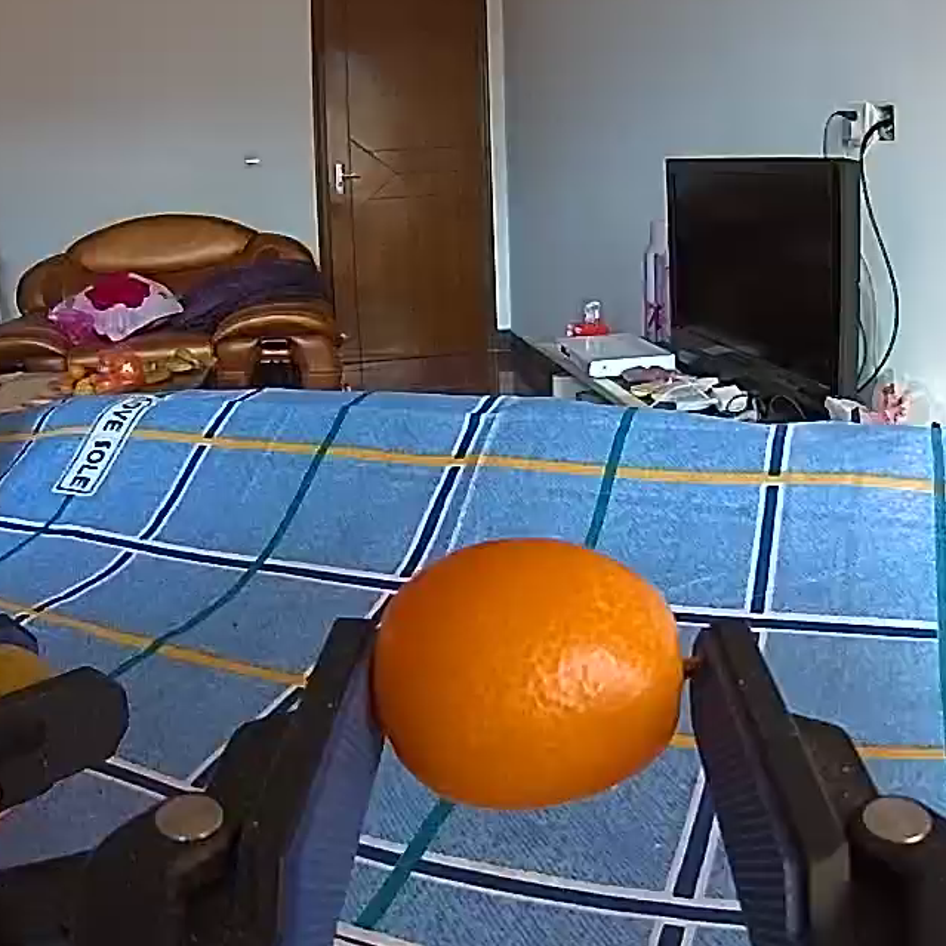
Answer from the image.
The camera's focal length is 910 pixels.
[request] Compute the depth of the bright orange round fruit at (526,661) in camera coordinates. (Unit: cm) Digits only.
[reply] 10.2
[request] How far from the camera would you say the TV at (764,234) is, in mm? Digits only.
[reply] 1798
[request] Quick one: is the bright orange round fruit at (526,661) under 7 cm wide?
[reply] yep
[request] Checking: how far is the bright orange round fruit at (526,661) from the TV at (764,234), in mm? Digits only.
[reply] 1802
